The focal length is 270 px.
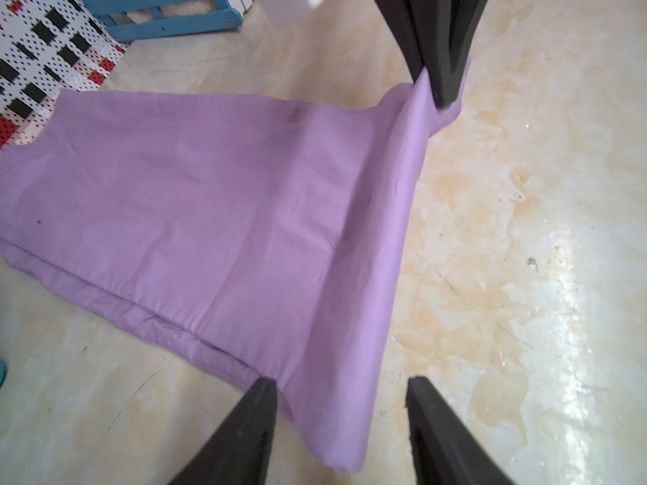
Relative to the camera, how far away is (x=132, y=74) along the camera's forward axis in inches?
17.69

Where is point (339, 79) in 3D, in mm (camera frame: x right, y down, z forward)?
(19, -171, 301)

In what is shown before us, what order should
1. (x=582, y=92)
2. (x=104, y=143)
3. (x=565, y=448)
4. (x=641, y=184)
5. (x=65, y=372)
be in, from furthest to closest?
1. (x=104, y=143)
2. (x=65, y=372)
3. (x=582, y=92)
4. (x=641, y=184)
5. (x=565, y=448)

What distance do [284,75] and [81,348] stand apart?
0.338m

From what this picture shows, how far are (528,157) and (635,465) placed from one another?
0.183 meters

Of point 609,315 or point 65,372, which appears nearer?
point 609,315

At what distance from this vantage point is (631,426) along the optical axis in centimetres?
13.1

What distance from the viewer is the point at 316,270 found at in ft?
0.699

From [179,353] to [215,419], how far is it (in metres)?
0.058

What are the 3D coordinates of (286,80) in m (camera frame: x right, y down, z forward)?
(-0.043, -0.183, 0.327)

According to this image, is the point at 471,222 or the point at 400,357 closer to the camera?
the point at 400,357

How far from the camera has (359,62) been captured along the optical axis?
30.3cm

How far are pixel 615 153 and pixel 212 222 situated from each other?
32.8cm

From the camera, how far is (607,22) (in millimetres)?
234

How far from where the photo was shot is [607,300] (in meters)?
0.155

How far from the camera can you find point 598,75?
8.48 inches

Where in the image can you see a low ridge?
[366, 219]

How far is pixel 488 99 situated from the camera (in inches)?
9.29
